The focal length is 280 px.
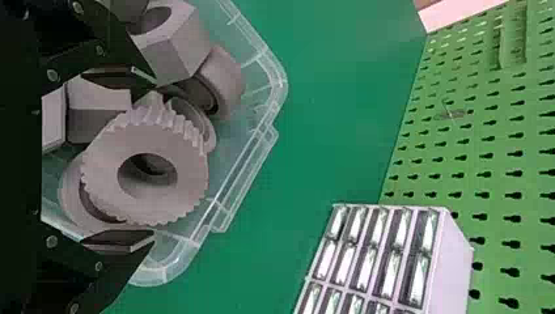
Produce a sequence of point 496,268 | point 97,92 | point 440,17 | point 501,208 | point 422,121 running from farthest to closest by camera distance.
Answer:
point 440,17
point 422,121
point 501,208
point 496,268
point 97,92

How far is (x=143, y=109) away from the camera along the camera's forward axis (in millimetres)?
262

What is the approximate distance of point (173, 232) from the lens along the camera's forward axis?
28.3cm

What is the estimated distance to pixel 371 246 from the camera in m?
0.477

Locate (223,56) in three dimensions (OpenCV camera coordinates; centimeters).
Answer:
(-6.6, -12.1, 33.3)

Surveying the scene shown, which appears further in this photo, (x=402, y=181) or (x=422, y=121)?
(x=422, y=121)

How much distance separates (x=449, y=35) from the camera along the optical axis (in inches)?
37.77

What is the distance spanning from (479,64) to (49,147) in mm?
974

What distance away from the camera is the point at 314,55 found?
2.016 feet

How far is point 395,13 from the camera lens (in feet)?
2.920

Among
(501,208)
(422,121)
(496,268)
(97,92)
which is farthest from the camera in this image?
(422,121)

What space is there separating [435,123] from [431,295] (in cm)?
51.6

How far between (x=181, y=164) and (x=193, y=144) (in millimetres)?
21

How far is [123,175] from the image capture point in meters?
0.263

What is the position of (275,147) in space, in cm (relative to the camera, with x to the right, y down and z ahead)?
(-0.6, -2.3, 52.2)

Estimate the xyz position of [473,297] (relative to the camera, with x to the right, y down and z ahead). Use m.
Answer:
(0.342, 0.243, 0.491)

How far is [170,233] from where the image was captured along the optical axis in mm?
284

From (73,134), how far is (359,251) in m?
0.444

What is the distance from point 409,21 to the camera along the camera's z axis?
94.9 cm

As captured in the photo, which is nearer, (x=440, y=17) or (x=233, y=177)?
(x=233, y=177)

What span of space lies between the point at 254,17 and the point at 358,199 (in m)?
0.450

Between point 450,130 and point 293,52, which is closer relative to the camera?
point 293,52

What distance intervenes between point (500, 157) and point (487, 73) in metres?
0.293
